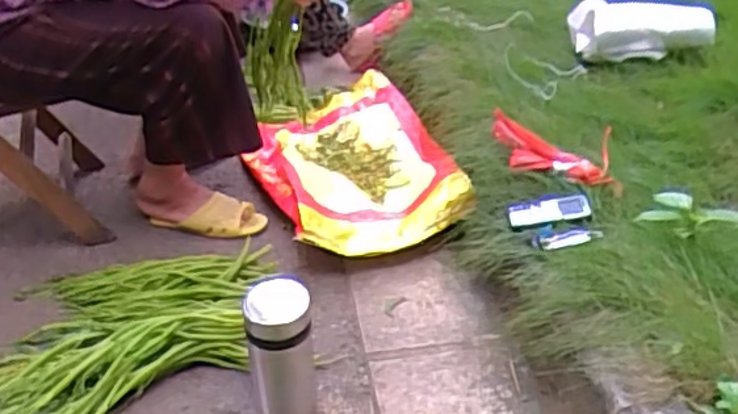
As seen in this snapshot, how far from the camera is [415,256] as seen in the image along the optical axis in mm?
1375

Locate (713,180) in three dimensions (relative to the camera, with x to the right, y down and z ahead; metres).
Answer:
(0.613, -0.047, 1.393)

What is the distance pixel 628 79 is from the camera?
1696mm

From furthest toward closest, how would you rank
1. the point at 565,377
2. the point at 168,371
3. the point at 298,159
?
the point at 298,159
the point at 168,371
the point at 565,377

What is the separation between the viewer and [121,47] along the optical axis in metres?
1.172

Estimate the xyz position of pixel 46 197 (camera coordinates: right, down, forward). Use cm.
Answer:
(-58.7, -1.7, 137.8)

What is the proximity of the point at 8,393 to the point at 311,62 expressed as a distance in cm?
127.7

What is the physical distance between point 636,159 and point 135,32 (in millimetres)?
898

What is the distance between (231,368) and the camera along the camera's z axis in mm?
1152

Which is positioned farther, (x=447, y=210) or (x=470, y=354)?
(x=447, y=210)

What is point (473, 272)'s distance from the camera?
133.3 cm

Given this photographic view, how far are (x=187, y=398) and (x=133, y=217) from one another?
0.495 m

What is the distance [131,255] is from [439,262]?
565 millimetres

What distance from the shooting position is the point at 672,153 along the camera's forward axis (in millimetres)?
1440

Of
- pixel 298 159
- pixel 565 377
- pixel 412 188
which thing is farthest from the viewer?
pixel 298 159

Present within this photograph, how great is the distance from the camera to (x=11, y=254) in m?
1.432

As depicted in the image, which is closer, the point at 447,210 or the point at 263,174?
the point at 447,210

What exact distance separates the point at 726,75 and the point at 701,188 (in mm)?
367

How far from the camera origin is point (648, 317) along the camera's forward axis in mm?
1005

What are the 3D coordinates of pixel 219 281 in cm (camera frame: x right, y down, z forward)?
(-24.6, 12.4, 126.2)

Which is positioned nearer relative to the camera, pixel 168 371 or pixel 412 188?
pixel 168 371

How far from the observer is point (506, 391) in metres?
1.123

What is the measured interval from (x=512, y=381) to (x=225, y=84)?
2.097ft
